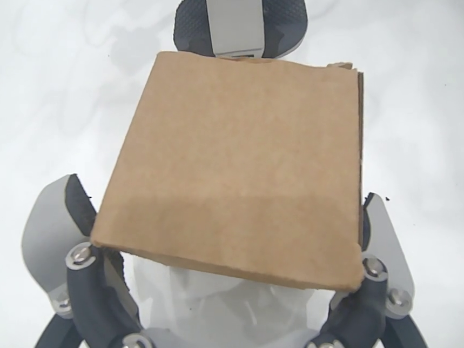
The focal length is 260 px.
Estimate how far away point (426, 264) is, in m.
0.142
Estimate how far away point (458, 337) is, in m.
0.127
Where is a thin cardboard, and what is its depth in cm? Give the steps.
Pixel: (237, 174)
Edges: (117, 161), (361, 178)
Span in pixels = sqrt((361 - 117)^2 + (178 - 161)^2) = 245 px
True span ≈ 8.0 cm
Distance from the camera = focal length * true span / span in pixels = 260 * 8.0 / 245 = 8.5 cm
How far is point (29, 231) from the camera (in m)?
0.077
